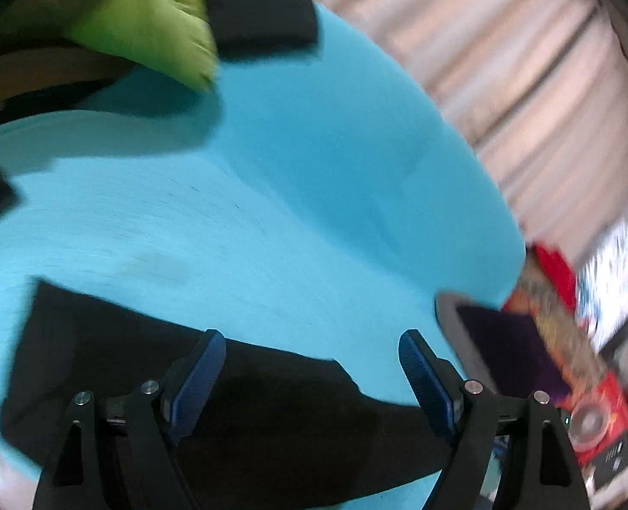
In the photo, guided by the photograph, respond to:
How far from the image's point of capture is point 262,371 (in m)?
0.21

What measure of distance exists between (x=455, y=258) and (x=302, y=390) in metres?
0.74

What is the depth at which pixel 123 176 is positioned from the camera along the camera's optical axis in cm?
27.4

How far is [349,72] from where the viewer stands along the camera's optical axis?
0.51m

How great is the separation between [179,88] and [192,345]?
0.55m

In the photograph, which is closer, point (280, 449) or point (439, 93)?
point (280, 449)

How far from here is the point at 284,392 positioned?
203 millimetres

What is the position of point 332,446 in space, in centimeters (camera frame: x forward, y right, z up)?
(18.8, 1.7, -16.8)

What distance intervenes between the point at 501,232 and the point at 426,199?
396mm

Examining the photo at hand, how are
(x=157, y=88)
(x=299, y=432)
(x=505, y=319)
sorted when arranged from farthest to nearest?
1. (x=505, y=319)
2. (x=157, y=88)
3. (x=299, y=432)

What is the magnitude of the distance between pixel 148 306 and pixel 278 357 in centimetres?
12.7

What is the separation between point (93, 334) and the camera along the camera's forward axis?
4.72 inches

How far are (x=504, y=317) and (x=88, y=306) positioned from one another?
3.249 ft

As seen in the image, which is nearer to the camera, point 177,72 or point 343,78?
point 177,72

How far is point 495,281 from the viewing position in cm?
87.6

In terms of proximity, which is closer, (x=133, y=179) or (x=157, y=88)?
(x=133, y=179)

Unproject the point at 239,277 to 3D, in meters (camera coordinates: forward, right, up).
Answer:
(0.311, -0.091, -0.027)

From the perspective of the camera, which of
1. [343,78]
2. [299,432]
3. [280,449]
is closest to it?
[280,449]

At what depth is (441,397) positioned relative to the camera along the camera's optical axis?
0.07 metres

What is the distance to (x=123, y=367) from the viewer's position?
123 mm

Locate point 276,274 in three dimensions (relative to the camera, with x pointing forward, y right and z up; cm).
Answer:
(37.4, -5.3, -2.8)

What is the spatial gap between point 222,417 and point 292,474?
0.07 meters

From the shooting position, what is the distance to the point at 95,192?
8.61 inches
